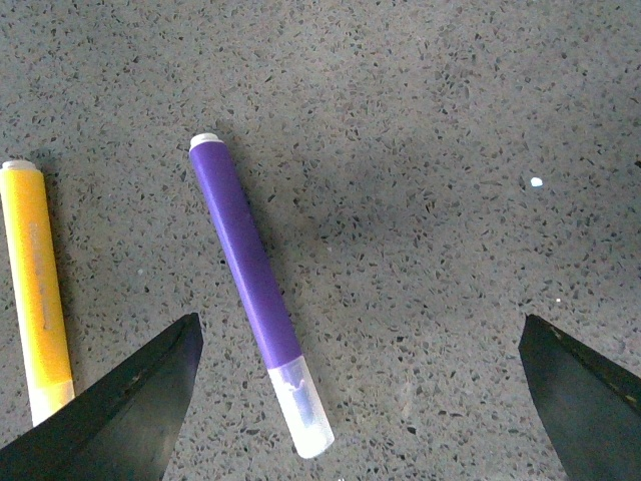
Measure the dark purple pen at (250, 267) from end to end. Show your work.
Physical size ≈ 13.2 cm
Edges: (201, 135), (319, 454)
Size in pixels = √((319 - 201)² + (454 - 135)²) = 340 px
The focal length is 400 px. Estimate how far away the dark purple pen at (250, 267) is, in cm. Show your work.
Depth = focal length · physical size / size in pixels = 400 · 13.2 / 340 = 15.5 cm
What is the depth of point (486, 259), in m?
0.15
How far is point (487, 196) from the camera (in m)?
0.15
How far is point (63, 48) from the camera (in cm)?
18.4
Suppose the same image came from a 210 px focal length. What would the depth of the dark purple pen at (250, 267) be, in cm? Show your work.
Depth = focal length · physical size / size in pixels = 210 · 13.2 / 340 = 8.2 cm
